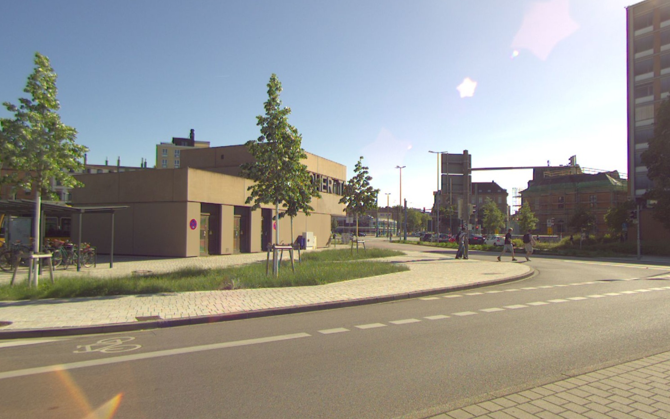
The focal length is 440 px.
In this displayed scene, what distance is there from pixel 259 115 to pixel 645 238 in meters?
56.9

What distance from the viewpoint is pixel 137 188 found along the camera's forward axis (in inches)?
955

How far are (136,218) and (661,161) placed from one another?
4898 cm

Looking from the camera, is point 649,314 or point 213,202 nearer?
point 649,314

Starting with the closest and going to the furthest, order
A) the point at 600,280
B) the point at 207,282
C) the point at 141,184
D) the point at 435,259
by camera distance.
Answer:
1. the point at 207,282
2. the point at 600,280
3. the point at 435,259
4. the point at 141,184

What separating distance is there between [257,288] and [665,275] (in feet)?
41.8

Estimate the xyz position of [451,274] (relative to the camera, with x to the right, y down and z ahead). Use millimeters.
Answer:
(3592, 1930, 13720)

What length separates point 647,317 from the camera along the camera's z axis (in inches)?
283

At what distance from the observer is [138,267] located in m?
17.7

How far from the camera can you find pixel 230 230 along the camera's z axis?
1045 inches

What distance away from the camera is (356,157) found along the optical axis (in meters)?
26.8

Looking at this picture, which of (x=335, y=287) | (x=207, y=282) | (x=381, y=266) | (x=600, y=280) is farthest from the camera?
(x=381, y=266)

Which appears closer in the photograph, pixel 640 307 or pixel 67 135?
pixel 640 307

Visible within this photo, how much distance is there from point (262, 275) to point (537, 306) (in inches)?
273

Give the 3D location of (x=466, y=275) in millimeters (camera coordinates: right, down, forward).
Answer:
(3962, 1913, 13430)

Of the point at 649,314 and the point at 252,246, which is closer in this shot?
the point at 649,314

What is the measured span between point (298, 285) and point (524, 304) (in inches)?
211

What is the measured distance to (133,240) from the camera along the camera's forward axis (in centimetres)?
2444

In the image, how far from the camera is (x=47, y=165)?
10.7 metres

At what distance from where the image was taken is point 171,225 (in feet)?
76.7

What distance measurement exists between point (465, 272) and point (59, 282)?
11.5 m

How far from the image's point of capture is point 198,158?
3422 cm

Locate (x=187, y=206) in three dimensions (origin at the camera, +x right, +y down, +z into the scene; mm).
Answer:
(-7758, -156, 23194)
